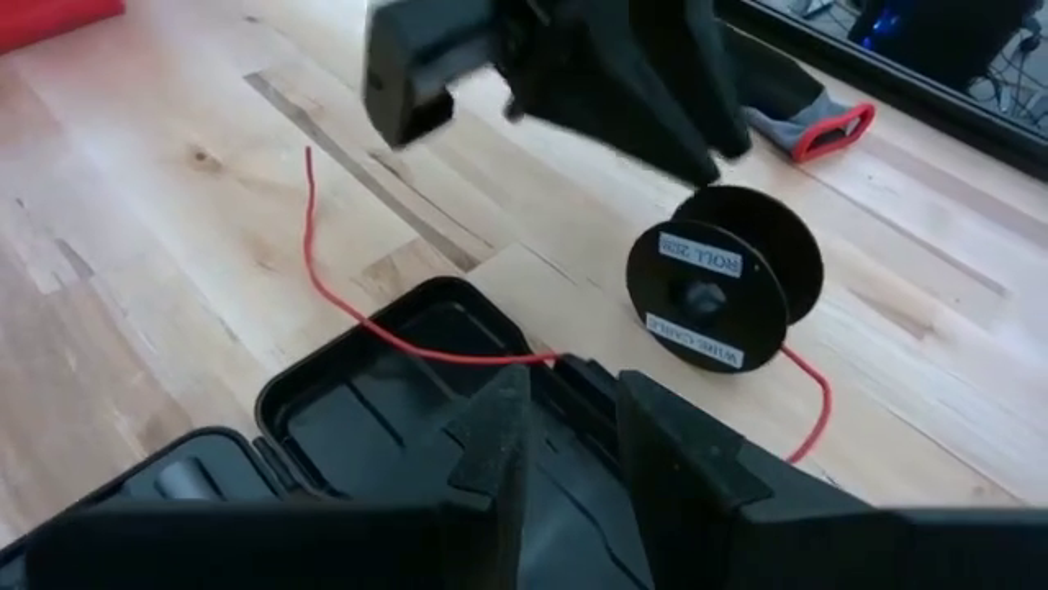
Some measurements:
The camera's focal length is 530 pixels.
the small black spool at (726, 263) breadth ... 2.2 in
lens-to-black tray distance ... 7.6 in
